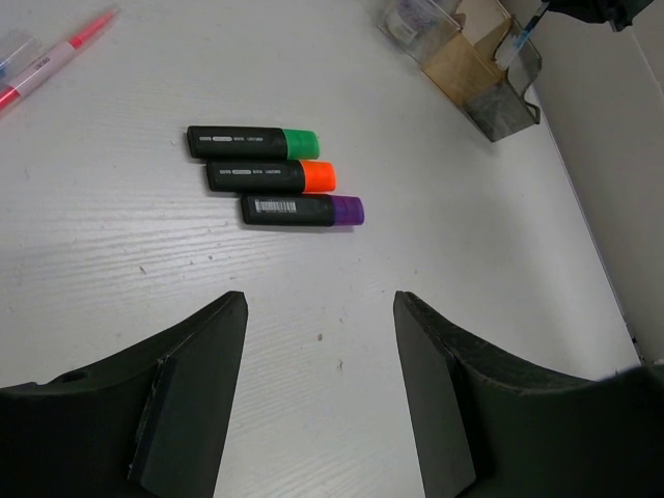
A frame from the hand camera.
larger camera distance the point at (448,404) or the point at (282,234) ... the point at (282,234)
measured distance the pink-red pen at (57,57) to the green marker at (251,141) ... 126 millimeters
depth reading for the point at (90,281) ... 226 millimeters
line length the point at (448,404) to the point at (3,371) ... 217 millimeters
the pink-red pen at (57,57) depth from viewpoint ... 244 millimeters
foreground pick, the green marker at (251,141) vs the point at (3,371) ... the point at (3,371)
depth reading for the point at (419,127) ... 461 millimeters
